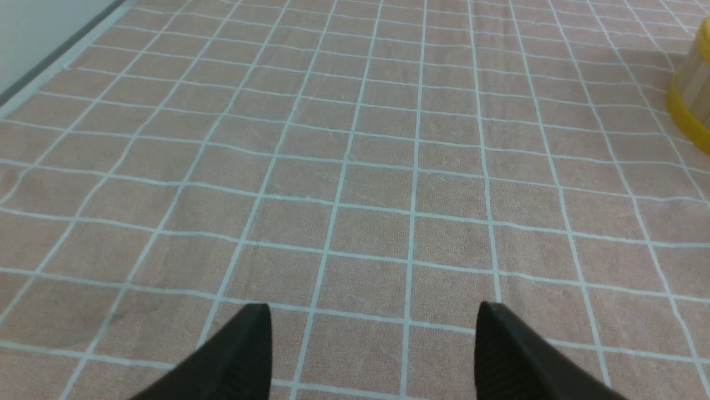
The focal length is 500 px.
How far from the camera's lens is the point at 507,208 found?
319 mm

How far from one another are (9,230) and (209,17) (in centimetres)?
28.9

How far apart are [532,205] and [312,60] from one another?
0.23 meters

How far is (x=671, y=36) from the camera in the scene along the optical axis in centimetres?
54.1

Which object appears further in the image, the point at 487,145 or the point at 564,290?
the point at 487,145

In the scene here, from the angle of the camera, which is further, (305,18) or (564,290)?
(305,18)

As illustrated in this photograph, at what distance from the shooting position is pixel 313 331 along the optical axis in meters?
0.24

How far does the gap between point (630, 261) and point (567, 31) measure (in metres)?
0.32

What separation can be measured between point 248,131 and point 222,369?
289mm

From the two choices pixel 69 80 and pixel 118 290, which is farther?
pixel 69 80

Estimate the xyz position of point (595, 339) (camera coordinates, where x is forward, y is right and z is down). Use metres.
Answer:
(0.253, 0.119, 0.067)

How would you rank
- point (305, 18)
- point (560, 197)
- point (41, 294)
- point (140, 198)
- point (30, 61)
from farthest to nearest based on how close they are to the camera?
point (305, 18) → point (30, 61) → point (560, 197) → point (140, 198) → point (41, 294)

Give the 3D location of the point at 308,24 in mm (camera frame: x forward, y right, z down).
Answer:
(490, -49, -177)

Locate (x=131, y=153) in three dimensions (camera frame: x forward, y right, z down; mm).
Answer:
(328, -148, -34)

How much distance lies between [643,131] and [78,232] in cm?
40.5

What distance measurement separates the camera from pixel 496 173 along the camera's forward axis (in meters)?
0.34

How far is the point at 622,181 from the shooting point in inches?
13.76

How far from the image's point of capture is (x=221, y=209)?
0.30 meters

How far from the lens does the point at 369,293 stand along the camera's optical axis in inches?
10.30

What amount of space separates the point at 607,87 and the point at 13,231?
45.8 cm

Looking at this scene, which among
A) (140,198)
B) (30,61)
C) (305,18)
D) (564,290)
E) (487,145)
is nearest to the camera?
(564,290)

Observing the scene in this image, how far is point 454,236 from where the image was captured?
0.30 m

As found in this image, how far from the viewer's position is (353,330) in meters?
0.24
